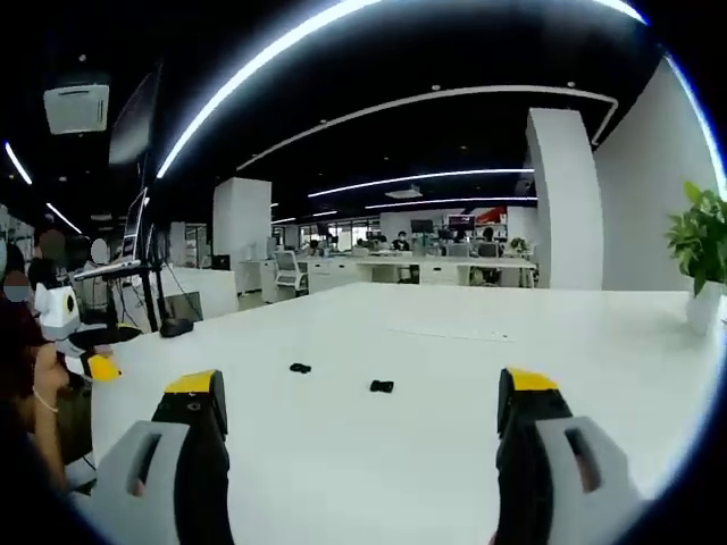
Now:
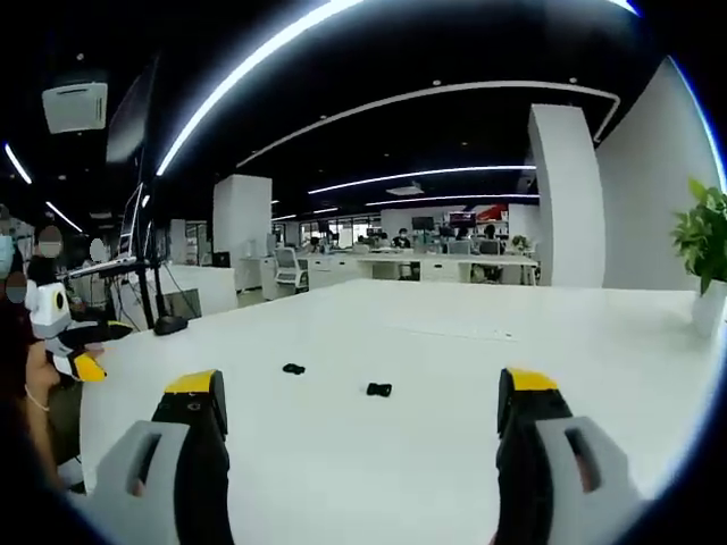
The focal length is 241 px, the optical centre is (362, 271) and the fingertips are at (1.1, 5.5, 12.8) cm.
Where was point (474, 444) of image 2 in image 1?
[474, 443]
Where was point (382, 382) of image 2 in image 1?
[384, 379]
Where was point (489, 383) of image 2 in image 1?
[488, 383]
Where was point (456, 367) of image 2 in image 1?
[455, 367]
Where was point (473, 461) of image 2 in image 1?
[472, 461]
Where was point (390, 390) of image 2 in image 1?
[392, 386]
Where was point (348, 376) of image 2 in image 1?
[350, 376]
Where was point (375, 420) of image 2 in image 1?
[377, 419]
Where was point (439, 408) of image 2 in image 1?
[438, 405]
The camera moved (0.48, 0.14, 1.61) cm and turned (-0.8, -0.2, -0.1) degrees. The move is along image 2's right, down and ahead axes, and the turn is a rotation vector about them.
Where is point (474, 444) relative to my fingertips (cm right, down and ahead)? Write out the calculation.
Same point in image 1: (474, 443)
Lens distortion: too large to triangulate
Estimated depth ≈ 16.0 cm
Right of the camera ≈ 10.2 cm
Down from the camera ≈ 15.9 cm
Offset = (right, down, depth) - fingertips = (10.2, 15.9, 16.0) - (1.1, 5.5, 12.8) = (9.1, 10.4, 3.2) cm
Between the fingers? no
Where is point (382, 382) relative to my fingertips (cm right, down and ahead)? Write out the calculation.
Same point in image 1: (384, 379)
Lens distortion: small
Corrected for the turn = (384, 379) rotated by (0.8, 0.2, 0.1) degrees = (385, 375)
Parallax in y = 375 - 382 = -7 px, too small to triangulate
Estimated depth ≈ 29.2 cm
Right of the camera ≈ 2.6 cm
Down from the camera ≈ 14.6 cm
Offset = (right, down, depth) - fingertips = (2.6, 14.6, 29.2) - (1.1, 5.5, 12.8) = (1.5, 9.1, 16.4) cm
Between the fingers? no
